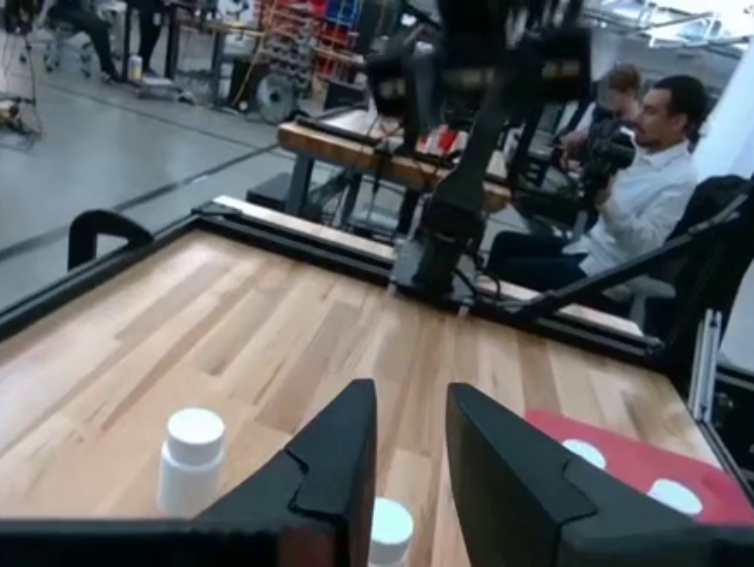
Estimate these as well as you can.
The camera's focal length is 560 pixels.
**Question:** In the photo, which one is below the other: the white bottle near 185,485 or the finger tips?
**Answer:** The white bottle near 185,485

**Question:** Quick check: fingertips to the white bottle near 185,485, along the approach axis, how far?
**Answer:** ~20.4 centimetres

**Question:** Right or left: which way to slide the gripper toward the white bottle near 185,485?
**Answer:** Left

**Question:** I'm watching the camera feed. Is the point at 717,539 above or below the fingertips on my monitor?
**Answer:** Below

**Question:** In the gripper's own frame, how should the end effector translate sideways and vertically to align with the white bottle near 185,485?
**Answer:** 12.9 centimetres left and 17.1 centimetres down

